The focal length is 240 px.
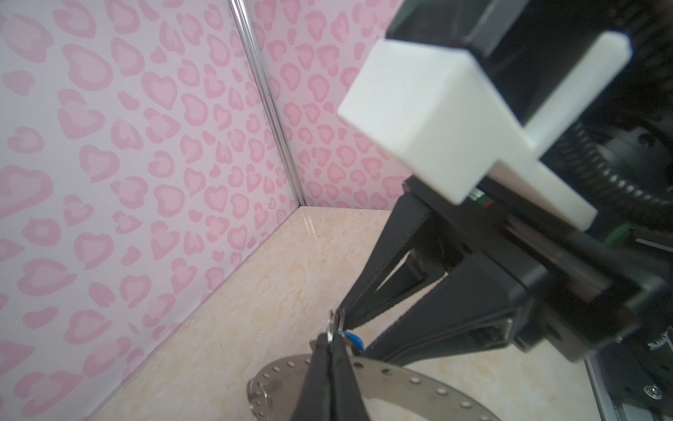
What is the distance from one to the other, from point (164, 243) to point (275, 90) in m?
0.533

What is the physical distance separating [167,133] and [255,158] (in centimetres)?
25.6

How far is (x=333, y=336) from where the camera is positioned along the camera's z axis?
8.9 cm

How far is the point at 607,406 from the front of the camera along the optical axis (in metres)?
0.287

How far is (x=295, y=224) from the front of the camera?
0.808 metres

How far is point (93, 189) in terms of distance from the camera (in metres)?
0.433

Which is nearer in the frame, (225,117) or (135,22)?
(135,22)

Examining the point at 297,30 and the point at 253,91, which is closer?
the point at 297,30

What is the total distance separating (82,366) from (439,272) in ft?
2.128

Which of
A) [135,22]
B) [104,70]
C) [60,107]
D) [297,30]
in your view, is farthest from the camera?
[297,30]

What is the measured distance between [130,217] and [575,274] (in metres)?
0.651

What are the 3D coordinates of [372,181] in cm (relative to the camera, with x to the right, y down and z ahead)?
(11.6, -8.8, 78.5)

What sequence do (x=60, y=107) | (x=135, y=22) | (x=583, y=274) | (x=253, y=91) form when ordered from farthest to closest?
(x=253, y=91), (x=135, y=22), (x=60, y=107), (x=583, y=274)

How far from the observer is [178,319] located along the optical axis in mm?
562

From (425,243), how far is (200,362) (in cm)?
52.2

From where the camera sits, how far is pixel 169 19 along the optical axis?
533 millimetres

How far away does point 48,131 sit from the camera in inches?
15.08

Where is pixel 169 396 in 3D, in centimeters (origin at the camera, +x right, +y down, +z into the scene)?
(-30.0, 31.1, 41.3)

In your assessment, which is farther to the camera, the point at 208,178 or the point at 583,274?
the point at 208,178

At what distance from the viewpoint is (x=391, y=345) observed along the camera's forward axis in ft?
0.338

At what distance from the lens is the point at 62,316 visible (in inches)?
15.78

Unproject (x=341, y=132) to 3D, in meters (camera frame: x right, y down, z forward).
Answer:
(0.014, -0.228, 0.746)

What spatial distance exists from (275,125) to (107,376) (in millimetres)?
720
